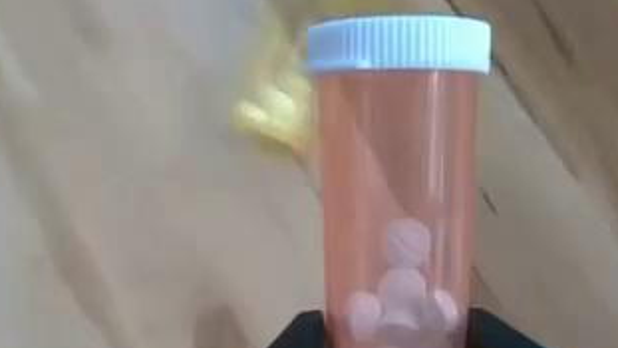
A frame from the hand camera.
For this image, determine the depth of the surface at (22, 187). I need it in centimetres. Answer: 21.0 cm from the camera.
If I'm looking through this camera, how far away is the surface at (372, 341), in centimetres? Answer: That's 9.2 cm.
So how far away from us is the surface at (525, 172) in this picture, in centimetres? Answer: Estimated at 17.5 cm.
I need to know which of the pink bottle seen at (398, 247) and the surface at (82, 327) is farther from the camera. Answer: It would be the surface at (82, 327).
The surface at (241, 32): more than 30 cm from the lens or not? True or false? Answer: false
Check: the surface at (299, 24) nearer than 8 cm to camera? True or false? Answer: false
